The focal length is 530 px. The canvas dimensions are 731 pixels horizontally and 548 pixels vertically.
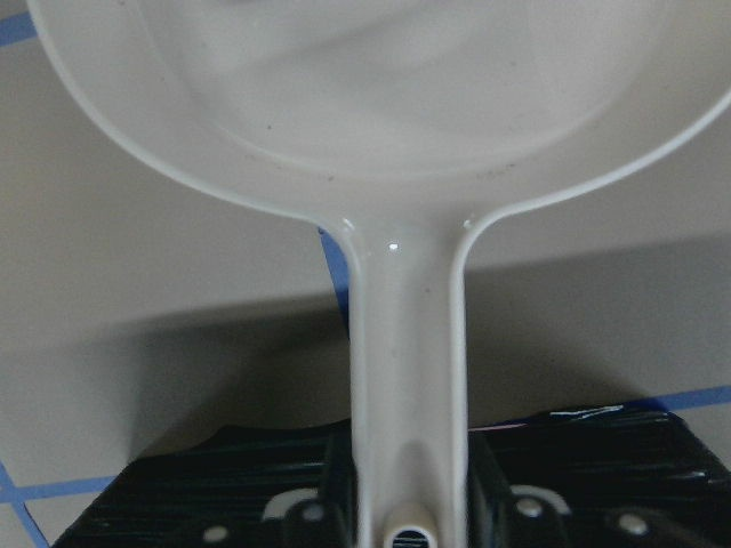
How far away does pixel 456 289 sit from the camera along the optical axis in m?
0.14

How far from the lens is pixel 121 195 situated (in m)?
0.24

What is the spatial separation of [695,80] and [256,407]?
0.774 feet

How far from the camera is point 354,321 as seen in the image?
0.14m

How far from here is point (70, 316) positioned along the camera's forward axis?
269 mm

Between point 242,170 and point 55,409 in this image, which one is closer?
point 242,170

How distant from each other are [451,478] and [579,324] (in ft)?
0.47

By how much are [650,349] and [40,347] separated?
0.30 metres

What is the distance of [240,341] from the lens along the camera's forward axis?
0.27m

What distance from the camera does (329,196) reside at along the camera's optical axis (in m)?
0.17

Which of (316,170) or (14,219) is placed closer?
(316,170)

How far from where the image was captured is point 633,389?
0.26 m

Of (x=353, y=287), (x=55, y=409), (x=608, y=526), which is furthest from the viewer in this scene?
(x=55, y=409)

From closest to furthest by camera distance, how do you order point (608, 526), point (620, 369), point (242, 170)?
1. point (608, 526)
2. point (242, 170)
3. point (620, 369)

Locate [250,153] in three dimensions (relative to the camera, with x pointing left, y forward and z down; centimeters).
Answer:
(4.3, 19.4, -4.5)

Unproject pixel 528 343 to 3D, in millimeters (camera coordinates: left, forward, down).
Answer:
(-77, 252, 32)

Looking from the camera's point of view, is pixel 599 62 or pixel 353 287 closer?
pixel 353 287

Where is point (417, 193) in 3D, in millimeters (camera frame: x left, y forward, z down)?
(-16, 173, -27)

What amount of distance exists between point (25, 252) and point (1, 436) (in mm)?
119

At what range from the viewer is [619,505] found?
201mm

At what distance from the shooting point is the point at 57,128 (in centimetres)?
23.6

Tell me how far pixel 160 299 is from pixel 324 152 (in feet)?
0.40

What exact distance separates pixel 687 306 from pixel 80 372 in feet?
0.99
